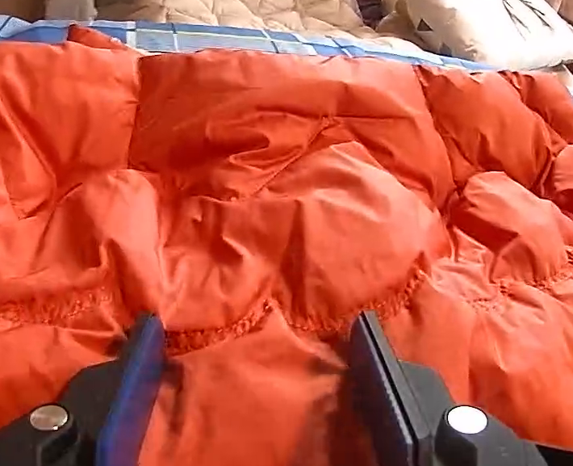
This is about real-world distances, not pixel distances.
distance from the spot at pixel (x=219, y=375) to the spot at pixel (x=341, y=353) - 3cm
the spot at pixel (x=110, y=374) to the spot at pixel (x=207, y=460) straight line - 3cm
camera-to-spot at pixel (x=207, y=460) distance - 9cm
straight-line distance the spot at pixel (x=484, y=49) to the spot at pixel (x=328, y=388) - 81cm
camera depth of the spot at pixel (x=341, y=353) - 12cm
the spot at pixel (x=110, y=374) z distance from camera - 9cm
